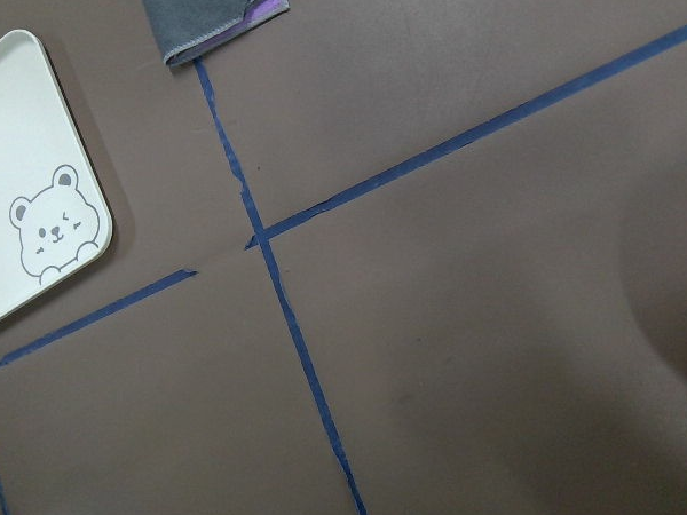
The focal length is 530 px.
Compute the depth difference, the surface at (18, 497) minus the surface at (214, 291). (in cm) Tell me briefly.
Answer: 7.6 cm, approximately.
If you measured straight from the surface at (453, 348) to the surface at (224, 50) with a ruler, what would you get in cm? Answer in a sentence.
Answer: It's about 33.1 cm.
Estimate the true distance between the surface at (408, 63) and the surface at (214, 291). (in cm) Tell me briefly.
Answer: Best guess: 25.9 cm.
I'm wondering how far the surface at (41, 239) is from the surface at (18, 497). (in cm) Answer in a sentence.
Answer: That's roughly 27.5 cm.
I want to know how far the surface at (224, 50) is from the camera. (in cm) Tell me briefly.
Answer: Looks like 48.0 cm.
Is the separation between the surface at (453, 348) and the camera under 20 cm?
Answer: no
nearer the camera? the surface at (408, 63) or the surface at (88, 268)
Answer in a sentence.
Answer: The nearer one is the surface at (408, 63).
